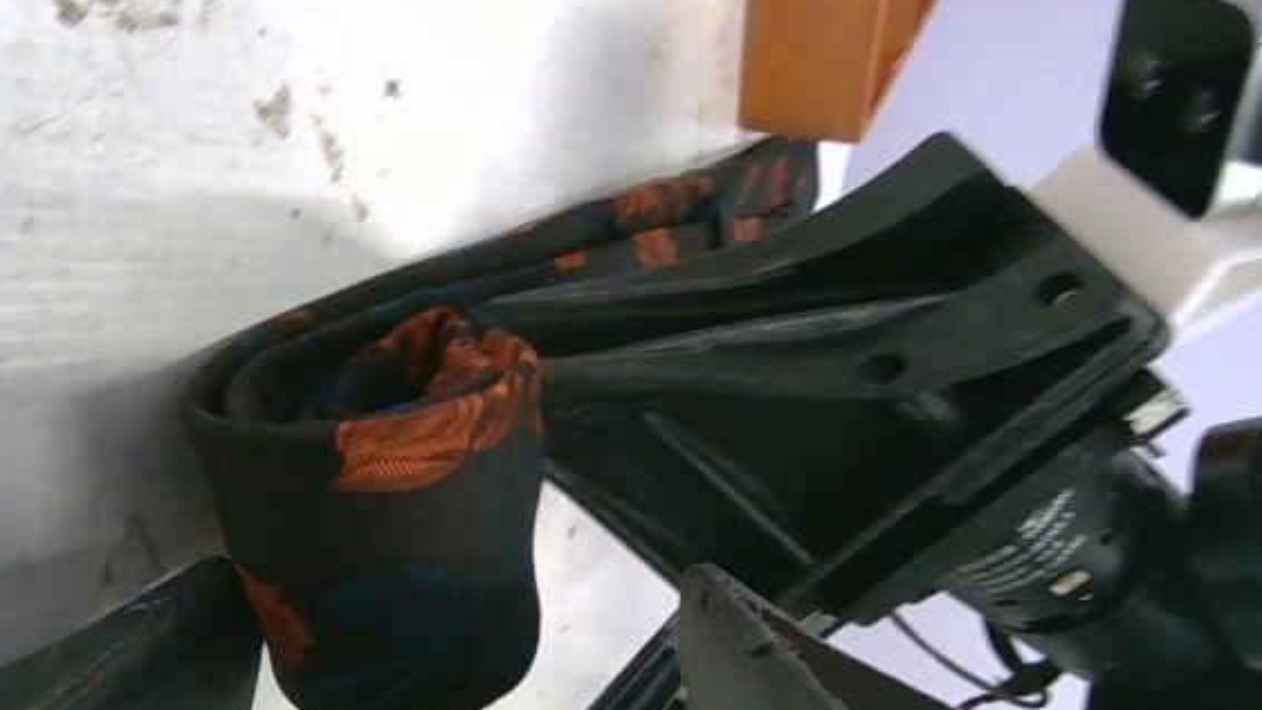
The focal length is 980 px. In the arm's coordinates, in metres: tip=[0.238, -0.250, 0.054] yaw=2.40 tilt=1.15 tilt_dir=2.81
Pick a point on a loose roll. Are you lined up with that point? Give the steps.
Loose roll: at (414, 511)
Where the gripper would land if it went straight down: (461, 578)
Error right in the picture ≈ -0.013 m
Error up in the picture ≈ 0.020 m
Picture right, in the arm's axes = (cos(yaw), sin(yaw)) = (cos(2.40), sin(2.40)) = (-0.737, 0.675)
Picture up, in the arm's axes = (-sin(yaw), cos(yaw)) = (-0.675, -0.737)
Move = error right · picture right + error up · picture up = -0.013 · (-0.737, 0.675) + 0.020 · (-0.675, -0.737) = (-0.004, -0.024) m
New position = tip + move = (0.238, -0.250) + (-0.004, -0.024) = (0.234, -0.274) m
Length of the move = √((-0.004)² + (-0.024)²) = 0.024 m
Lined up (within 0.02 m)? 0.024 ≥ 0.02, so no
